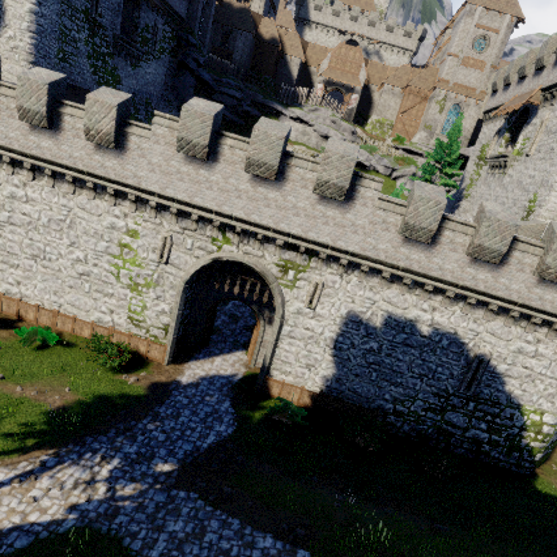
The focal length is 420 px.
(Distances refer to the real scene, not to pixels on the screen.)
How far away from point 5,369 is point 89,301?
16.2 ft

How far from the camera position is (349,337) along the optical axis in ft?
65.7

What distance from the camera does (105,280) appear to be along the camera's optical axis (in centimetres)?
2096

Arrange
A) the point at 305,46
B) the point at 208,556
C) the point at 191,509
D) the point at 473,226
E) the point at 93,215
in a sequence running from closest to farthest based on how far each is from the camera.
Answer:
the point at 208,556 < the point at 191,509 < the point at 473,226 < the point at 93,215 < the point at 305,46

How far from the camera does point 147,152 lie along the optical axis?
18685 mm

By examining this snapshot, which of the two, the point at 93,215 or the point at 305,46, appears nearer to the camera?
the point at 93,215

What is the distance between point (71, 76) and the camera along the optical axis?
1118 inches

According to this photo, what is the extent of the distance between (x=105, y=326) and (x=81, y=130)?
30.5 ft

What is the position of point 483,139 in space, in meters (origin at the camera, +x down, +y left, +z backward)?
(-12.88, -19.18, -40.02)

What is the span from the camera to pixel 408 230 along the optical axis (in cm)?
1764

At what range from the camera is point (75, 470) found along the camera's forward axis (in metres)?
13.7

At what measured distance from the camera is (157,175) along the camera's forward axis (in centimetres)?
1884

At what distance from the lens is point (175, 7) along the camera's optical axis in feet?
128

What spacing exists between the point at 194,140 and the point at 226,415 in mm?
11992

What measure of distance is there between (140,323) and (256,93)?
39.9 m

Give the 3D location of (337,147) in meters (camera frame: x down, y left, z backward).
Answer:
(-5.29, -2.44, -17.49)

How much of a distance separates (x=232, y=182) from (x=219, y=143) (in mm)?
1642

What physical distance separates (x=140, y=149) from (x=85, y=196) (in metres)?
3.77

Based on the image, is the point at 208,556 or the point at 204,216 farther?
the point at 204,216

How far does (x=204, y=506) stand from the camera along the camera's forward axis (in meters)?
13.3

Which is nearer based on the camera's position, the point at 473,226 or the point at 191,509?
the point at 191,509

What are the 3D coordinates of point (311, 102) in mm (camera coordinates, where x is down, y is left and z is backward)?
(-22538, -4368, -56132)

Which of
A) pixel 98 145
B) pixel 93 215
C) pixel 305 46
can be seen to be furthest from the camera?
pixel 305 46
